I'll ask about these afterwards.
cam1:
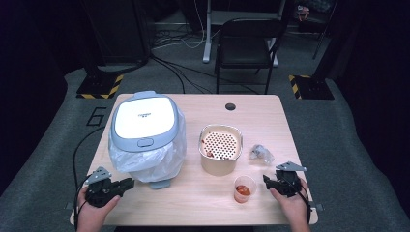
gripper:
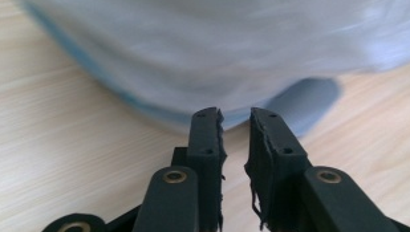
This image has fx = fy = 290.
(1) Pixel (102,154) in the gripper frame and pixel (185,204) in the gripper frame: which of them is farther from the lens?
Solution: Farther: pixel (102,154) in the gripper frame
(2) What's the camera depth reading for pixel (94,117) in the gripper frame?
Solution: I'd estimate 7.0 inches.
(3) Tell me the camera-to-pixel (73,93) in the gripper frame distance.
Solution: Maybe 7.3 inches.
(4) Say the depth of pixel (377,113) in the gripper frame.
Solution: I'd estimate 9.2 inches.
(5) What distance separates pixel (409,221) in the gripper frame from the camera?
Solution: It's about 7.1 inches away.
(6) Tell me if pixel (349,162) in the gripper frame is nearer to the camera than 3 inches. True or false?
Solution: False.
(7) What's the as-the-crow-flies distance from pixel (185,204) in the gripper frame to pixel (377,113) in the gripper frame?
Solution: My estimate is 9.0 inches.
